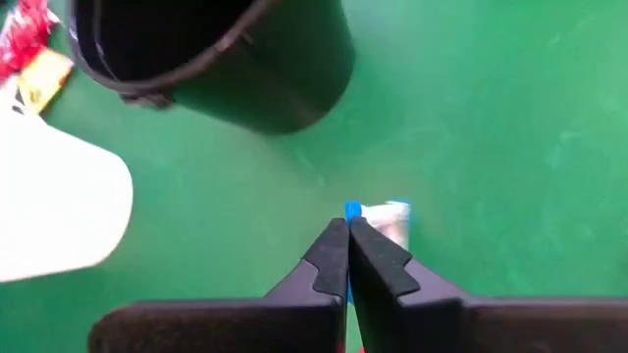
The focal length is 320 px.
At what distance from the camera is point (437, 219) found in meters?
0.190

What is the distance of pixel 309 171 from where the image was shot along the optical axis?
0.229m

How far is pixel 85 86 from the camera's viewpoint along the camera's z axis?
0.360 meters

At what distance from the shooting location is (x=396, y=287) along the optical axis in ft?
0.199

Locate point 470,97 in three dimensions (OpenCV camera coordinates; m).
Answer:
(0.095, -0.049, 0.198)

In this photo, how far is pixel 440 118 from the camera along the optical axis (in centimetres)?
20.2

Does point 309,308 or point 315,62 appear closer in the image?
point 309,308

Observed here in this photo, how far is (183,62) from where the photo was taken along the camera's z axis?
0.234 meters

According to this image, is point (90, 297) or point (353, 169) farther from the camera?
point (90, 297)

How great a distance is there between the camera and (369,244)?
81 millimetres

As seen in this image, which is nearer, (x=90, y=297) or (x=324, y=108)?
(x=324, y=108)

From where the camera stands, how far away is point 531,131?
181mm

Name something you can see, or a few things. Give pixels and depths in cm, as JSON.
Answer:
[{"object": "small pale blue-white candy packet", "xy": [386, 218], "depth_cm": 19.0}]

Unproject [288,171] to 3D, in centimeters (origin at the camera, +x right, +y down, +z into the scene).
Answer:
(-2.2, -0.4, 23.5)

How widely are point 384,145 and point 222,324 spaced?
190 millimetres

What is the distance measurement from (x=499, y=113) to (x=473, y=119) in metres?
0.015

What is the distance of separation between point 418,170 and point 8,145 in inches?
10.09

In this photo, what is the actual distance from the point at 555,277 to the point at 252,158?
20.6 centimetres
